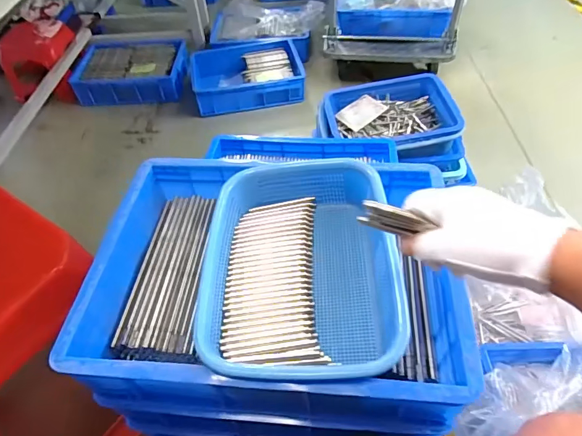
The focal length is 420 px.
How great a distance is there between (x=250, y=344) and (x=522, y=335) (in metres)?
0.675

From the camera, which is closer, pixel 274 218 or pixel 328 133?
pixel 274 218

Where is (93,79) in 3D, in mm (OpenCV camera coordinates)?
(-722, -505, 1527)

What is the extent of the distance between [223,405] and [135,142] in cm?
114.5

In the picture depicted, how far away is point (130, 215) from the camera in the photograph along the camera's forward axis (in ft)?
1.738

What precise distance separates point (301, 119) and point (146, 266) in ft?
3.661

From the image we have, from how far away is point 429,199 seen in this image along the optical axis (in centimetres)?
33.6

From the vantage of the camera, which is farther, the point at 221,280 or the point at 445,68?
the point at 445,68

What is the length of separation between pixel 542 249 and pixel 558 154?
1164 millimetres

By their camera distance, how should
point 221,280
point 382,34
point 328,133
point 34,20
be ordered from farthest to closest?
point 34,20 → point 382,34 → point 328,133 → point 221,280

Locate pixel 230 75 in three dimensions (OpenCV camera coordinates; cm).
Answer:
(-23.5, -55.1, 161.5)

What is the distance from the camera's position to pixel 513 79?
158.0 cm

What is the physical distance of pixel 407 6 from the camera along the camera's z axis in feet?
4.667

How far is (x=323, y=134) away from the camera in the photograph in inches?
40.87

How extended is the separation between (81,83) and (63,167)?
31.9cm

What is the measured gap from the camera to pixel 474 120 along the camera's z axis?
140.7cm

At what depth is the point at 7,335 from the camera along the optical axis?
0.513m

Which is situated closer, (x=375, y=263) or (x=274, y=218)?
(x=375, y=263)

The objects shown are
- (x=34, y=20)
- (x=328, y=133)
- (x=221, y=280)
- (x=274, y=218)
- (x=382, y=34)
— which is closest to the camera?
(x=221, y=280)

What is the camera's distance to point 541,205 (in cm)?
78.1

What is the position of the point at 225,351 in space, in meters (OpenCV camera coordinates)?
(-0.067, 0.136, 0.425)

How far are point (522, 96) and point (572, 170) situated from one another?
48.3 centimetres

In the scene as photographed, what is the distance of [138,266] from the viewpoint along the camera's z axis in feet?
1.778
